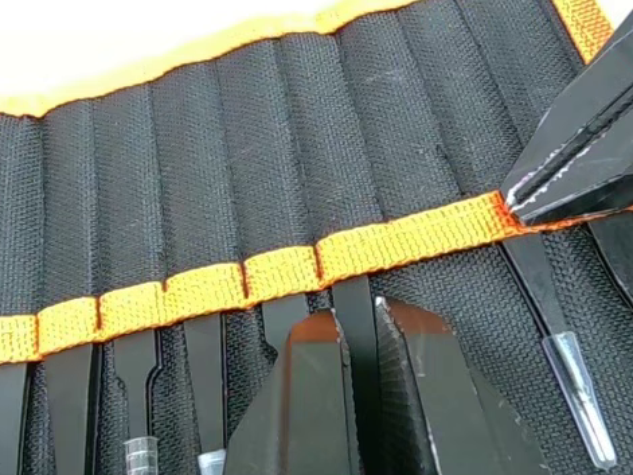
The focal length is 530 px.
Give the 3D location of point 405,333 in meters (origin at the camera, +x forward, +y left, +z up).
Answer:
(0.078, -0.013, -0.014)

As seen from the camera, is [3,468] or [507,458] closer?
[507,458]

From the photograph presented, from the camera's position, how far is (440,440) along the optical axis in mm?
61

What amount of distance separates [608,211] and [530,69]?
46mm

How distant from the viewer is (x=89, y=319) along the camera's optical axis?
109 mm

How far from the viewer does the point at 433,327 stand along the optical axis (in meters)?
0.080

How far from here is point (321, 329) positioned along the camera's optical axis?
0.079 m

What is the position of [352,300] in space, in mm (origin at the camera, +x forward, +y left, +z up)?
(102, -7, -12)

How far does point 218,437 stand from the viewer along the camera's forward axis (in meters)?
0.093

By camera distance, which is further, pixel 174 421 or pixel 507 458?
pixel 174 421

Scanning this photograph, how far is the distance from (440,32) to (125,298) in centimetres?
9.9

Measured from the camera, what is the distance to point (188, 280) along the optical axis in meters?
0.109

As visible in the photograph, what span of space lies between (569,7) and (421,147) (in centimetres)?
5.3

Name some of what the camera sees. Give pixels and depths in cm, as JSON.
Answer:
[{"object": "tool roll", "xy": [221, 121], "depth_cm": 13.1}, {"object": "tweezer", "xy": [352, 316], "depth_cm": 10.0}]

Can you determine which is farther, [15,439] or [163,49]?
[163,49]

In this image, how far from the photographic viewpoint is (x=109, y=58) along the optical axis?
0.146 metres

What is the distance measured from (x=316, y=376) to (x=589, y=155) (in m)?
0.061

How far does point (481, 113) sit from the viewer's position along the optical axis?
0.124m
